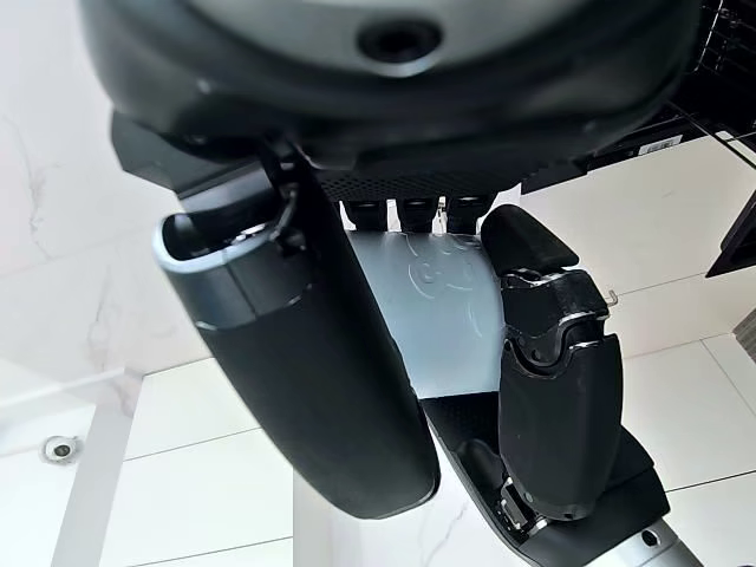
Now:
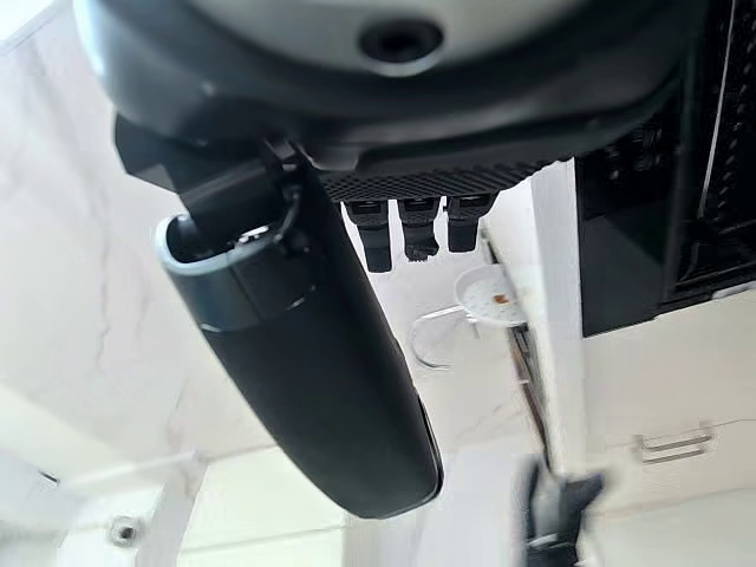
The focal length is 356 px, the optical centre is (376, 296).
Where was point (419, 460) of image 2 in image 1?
on the gripper
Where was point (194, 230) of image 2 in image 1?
on the gripper
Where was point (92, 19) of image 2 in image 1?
on the gripper
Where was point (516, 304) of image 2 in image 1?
hidden
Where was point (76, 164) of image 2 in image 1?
out of view
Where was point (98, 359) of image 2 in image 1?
out of view
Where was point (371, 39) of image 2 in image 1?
on the gripper
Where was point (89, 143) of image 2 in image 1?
out of view
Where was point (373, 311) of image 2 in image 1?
on the gripper
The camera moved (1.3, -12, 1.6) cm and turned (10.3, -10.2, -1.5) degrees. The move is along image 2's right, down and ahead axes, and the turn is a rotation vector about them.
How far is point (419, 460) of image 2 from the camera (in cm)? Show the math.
Match in image 1: it moves with the camera, so can't triangulate
Depth: about 9.3 cm
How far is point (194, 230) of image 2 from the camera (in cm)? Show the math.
Match in image 1: it moves with the camera, so can't triangulate
Depth: about 6.1 cm
